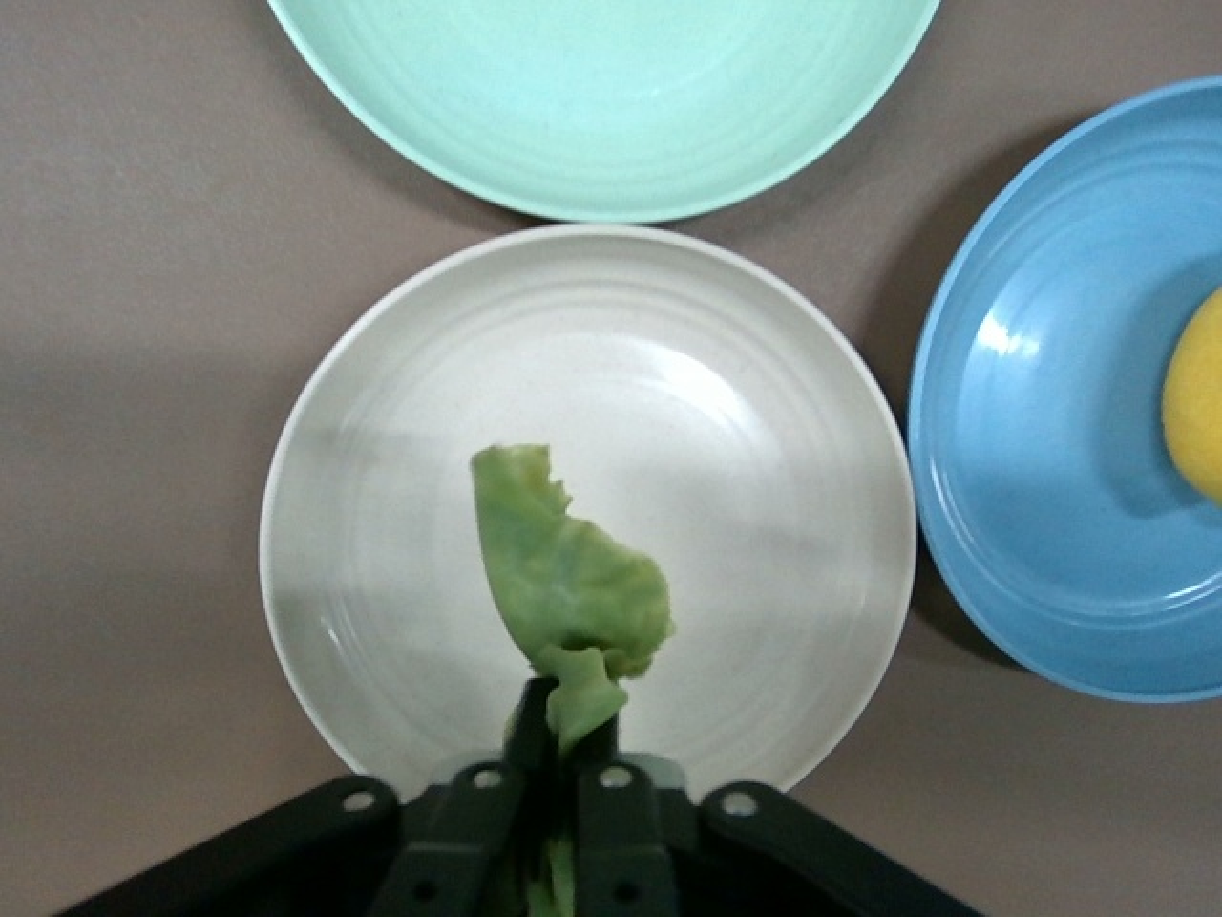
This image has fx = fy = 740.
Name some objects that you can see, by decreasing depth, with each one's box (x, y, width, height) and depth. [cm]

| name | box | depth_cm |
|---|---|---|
| blue plate | [909, 78, 313, 623] | 24.9 |
| white plate | [260, 225, 656, 572] | 23.2 |
| mint green plate | [271, 0, 667, 222] | 21.5 |

